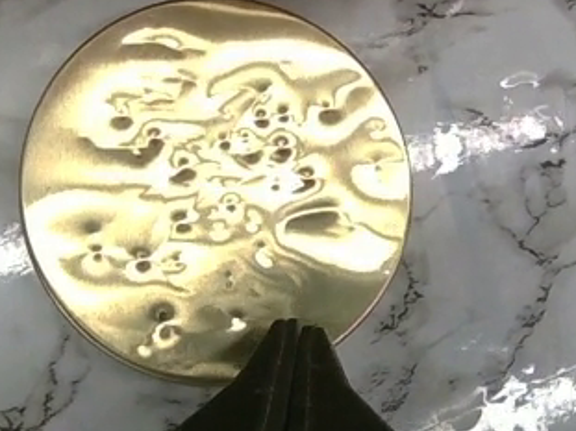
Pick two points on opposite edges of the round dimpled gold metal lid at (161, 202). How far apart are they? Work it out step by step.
Physical size ~ 8.3 cm
Edge pixels: (29, 248), (395, 121)
Size in the image = sqrt((395 - 29)**2 + (248 - 121)**2) = 387 px
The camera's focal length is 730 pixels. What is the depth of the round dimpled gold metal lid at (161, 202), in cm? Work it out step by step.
Depth = focal length * physical size / size in the image = 730 * 8.3 / 387 = 15.7 cm
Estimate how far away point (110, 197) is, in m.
0.151
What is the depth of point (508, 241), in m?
0.180
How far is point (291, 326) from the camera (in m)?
0.143
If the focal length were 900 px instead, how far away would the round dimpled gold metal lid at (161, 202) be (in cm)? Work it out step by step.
Depth = focal length * physical size / size in the image = 900 * 8.3 / 387 = 19.3 cm
